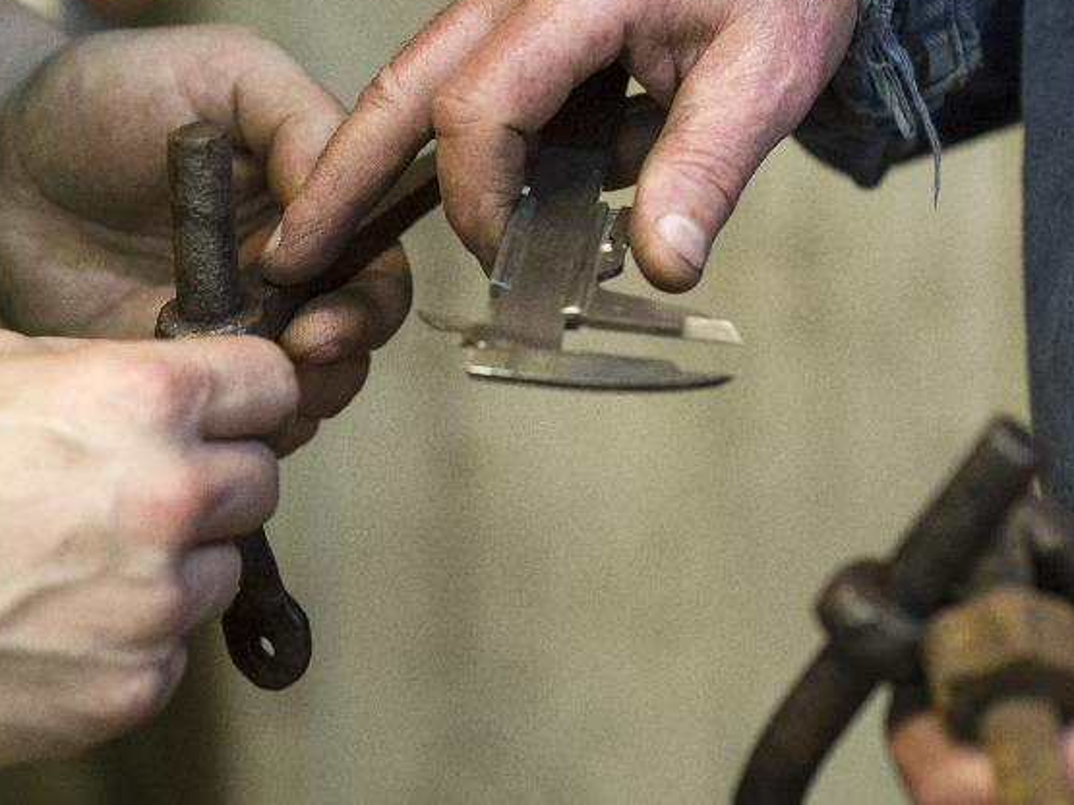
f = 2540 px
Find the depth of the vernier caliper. 683 mm
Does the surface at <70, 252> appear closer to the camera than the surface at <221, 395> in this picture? No
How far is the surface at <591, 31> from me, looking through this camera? 716 mm
